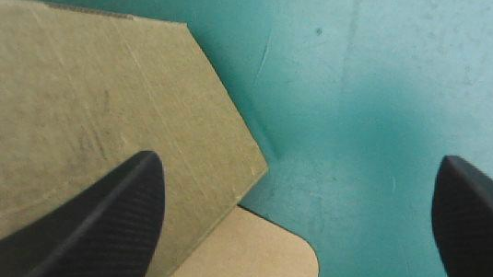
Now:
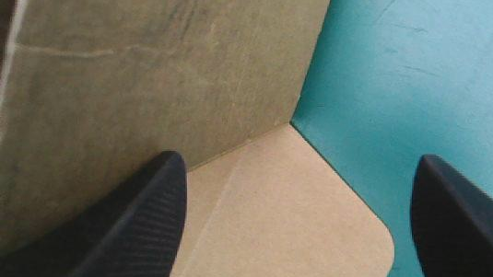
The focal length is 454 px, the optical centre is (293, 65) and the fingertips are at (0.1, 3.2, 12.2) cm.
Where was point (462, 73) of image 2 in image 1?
[331, 106]
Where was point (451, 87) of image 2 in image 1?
[328, 120]
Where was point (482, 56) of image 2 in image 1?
[342, 87]
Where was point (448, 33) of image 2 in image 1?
[311, 77]
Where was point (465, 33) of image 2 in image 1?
[323, 73]
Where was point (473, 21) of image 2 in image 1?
[325, 62]
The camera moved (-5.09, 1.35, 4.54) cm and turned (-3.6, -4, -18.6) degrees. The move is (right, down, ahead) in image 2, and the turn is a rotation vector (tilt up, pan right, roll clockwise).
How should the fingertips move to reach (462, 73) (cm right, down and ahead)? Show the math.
Match in image 1: (331, 106)
Lens distortion: small
Corrected for the turn = (331, 106) rotated by (3.6, 4, 18.6) degrees = (352, 93)
Parallax in x = 352 - 462 = -110 px
Pixels from centre = 352 - 293 = 59 px
Depth = (focal length * move right - pixels from centre * move ahead) / parallax = (454 * (-5.09) - 59 * 4.54) / (-110) = (-2310.86 - 267.86) / (-110) = -2578.72 / (-110) = 23.4 cm
Right of the camera = (x - centre x) * depth / focal length = (462 - 293) * 23.4 / 454 = 8.7 cm
Down from the camera = (y - centre y) * depth / focal length = (73 - 65) * 23.4 / 454 = 0.4 cm
From the fingertips = (right, down, depth) - fingertips = (8.7, 0.4, 23.4) - (0.1, 3.2, 12.2) = (8.6, -2.8, 11.2) cm
Between the fingers? no
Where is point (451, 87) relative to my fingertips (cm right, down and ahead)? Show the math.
Match in image 1: (328, 120)
Lens distortion: small
Corrected for the turn = (328, 120) rotated by (3.6, 4, 18.6) degrees = (344, 105)
Parallax in x = 344 - 451 = -107 px
Pixels from centre = 344 - 293 = 51 px
Depth = (focal length * move right - pixels from centre * move ahead) / parallax = (454 * (-5.09) - 51 * 4.54) / (-107) = (-2310.86 - 231.54) / (-107) = -2542.4 / (-107) = 23.8 cm
Right of the camera = (x - centre x) * depth / focal length = (451 - 293) * 23.8 / 454 = 8.3 cm
Down from the camera = (y - centre y) * depth / focal length = (87 - 65) * 23.8 / 454 = 1.2 cm
From the fingertips = (right, down, depth) - fingertips = (8.3, 1.2, 23.8) - (0.1, 3.2, 12.2) = (8.2, -2.0, 11.6) cm
Between the fingers? no
